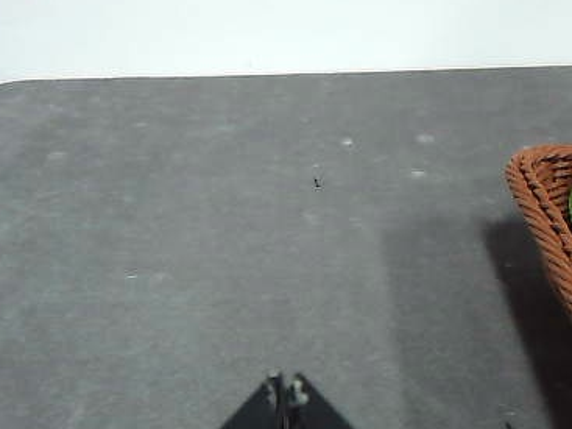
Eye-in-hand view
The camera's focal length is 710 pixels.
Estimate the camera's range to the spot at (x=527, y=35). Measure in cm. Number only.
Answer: 73.0
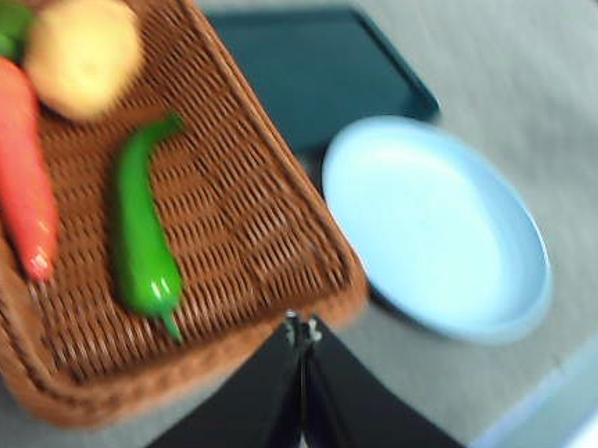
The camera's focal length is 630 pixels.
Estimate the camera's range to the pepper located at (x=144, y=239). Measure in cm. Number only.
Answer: 33.8
